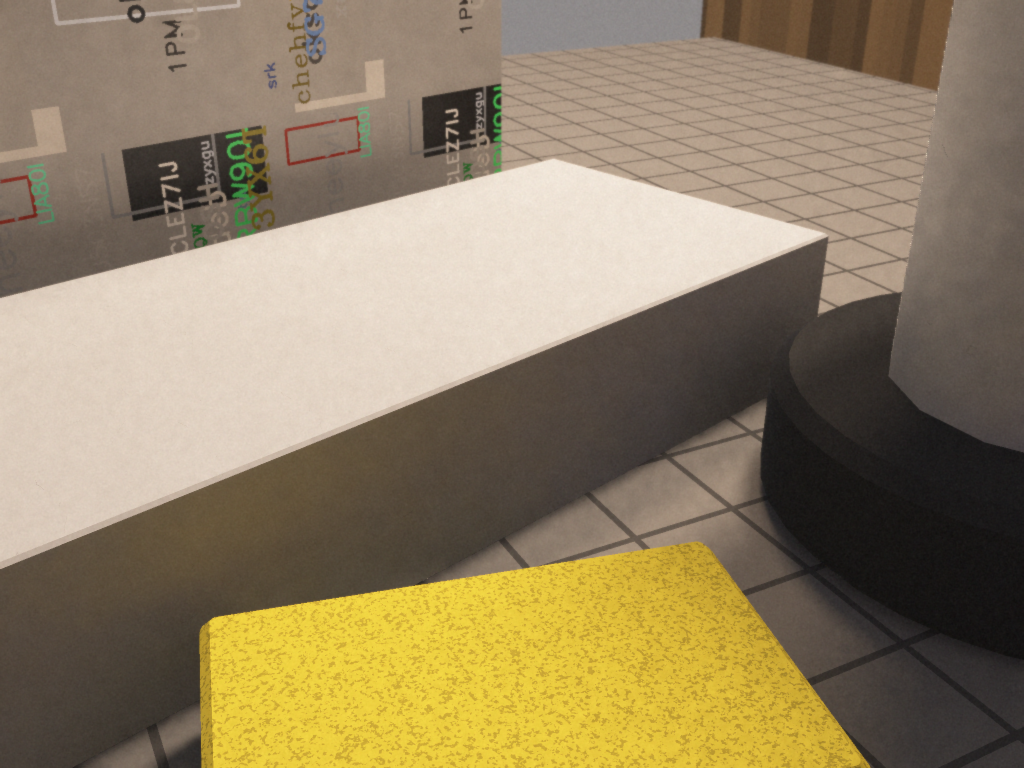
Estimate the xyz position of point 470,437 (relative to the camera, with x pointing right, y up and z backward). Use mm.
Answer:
(-9, -12, -245)

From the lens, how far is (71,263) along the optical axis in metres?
0.326

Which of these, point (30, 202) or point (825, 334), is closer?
point (825, 334)

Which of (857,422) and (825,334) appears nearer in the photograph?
(857,422)

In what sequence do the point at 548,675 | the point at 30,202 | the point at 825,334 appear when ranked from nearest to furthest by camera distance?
the point at 548,675 < the point at 825,334 < the point at 30,202

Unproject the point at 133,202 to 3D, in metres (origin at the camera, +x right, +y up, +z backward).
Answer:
(-0.116, 0.056, -0.332)

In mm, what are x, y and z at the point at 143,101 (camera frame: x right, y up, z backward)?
(-110, 84, -324)

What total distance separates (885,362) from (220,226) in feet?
0.692

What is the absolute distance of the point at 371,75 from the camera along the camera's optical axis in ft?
1.228

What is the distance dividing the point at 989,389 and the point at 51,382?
0.203 meters

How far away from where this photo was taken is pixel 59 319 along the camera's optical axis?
26.6 cm

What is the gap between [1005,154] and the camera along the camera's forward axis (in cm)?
21.9

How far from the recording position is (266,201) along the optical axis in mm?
363

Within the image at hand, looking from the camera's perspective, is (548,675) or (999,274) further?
(999,274)

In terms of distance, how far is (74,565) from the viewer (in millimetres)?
185

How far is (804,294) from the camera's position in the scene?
32.8 cm

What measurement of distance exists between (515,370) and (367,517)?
0.048 m

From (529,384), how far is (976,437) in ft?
0.329

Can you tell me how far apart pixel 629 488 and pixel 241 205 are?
0.164 meters

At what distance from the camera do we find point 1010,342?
0.228 metres

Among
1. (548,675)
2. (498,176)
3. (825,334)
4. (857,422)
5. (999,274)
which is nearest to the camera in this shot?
(548,675)

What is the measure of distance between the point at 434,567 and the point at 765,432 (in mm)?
93

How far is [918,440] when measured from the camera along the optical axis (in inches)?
9.44
